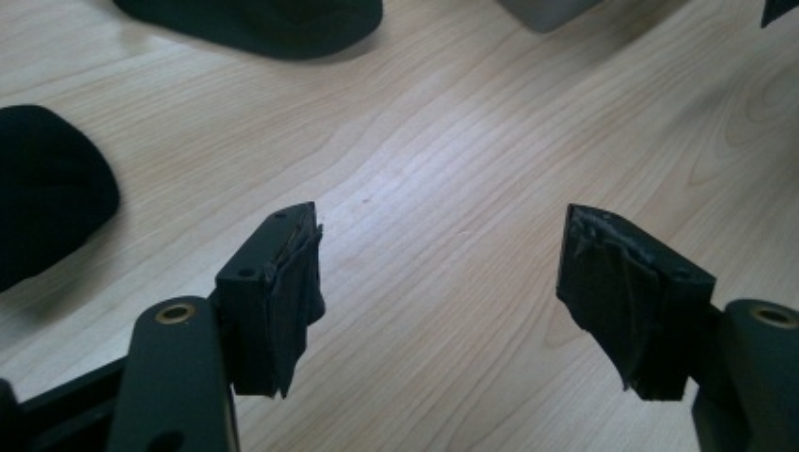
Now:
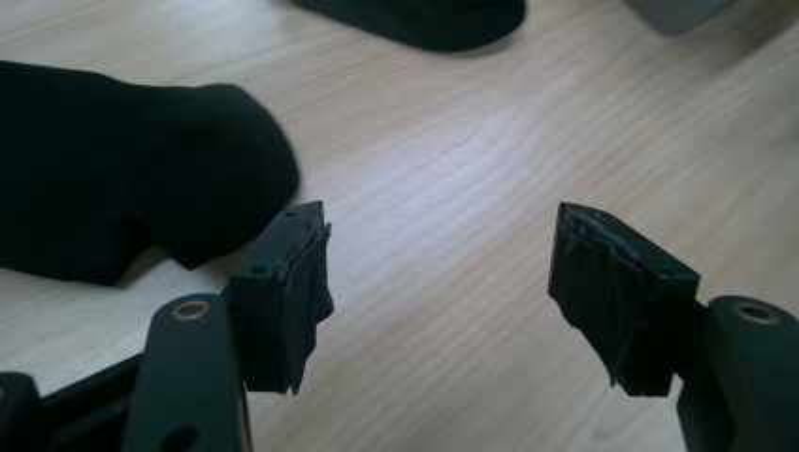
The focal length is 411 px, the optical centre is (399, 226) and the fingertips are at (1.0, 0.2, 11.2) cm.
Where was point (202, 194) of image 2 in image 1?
out of view
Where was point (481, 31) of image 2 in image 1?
[335, 36]
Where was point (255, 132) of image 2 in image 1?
[58, 157]
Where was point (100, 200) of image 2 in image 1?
out of view
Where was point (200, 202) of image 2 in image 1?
out of view
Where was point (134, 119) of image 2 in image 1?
out of view
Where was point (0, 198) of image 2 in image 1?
out of view
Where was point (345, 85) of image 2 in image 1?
[183, 100]
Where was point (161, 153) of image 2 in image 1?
out of view
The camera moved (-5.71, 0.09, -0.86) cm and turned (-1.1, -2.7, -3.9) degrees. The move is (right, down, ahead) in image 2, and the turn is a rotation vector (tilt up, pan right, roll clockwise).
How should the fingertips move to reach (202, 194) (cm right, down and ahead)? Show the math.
Match in image 1: out of view, so can't triangulate
Estimated depth ≈ 15.0 cm
Right of the camera = (x − centre x) × depth / focal length = (202 − 399) × 15.0 / 411 = -7.2 cm
Down from the camera = (y − centre y) × depth / focal length = (194 − 226) × 15.0 / 411 = -1.2 cm
From the fingertips = (right, down, depth) − fingertips = (-7.2, -1.2, 15.0) − (1.0, 0.2, 11.2) = (-8.2, -1.4, 3.8) cm
Between the fingers? no
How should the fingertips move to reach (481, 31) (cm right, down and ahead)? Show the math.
Match in image 1: (335, 36)
Lens distortion: small
Without the rotation = (335, 36) rotated by (1.1, 2.7, 3.9) degrees = (368, 24)
Disparity in x = 368 − 481 = -113 px
Pixels from centre = 368 − 399 = -31 px
Depth = (focal length × move right − pixels from centre × move ahead) / disparity = (411 × (-5.71) − (-31) × (-0.86)) / (-113) = (-2346.81 − 26.66) / (-113) = -2373.47 / (-113) = 21.0 cm
Right of the camera = (x − centre x) × depth / focal length = (481 − 399) × 21.0 / 411 = 4.2 cm
Down from the camera = (y − centre y) × depth / focal length = (31 − 226) × 21.0 / 411 = -10.0 cm
From the fingertips = (right, down, depth) − fingertips = (4.2, -10.0, 21.0) − (1.0, 0.2, 11.2) = (3.2, -10.2, 9.8) cm
Between the fingers? no
